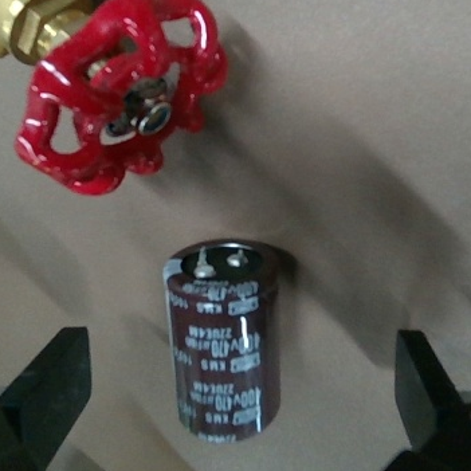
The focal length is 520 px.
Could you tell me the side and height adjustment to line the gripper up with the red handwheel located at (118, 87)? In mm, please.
20 mm to the left, then 82 mm up
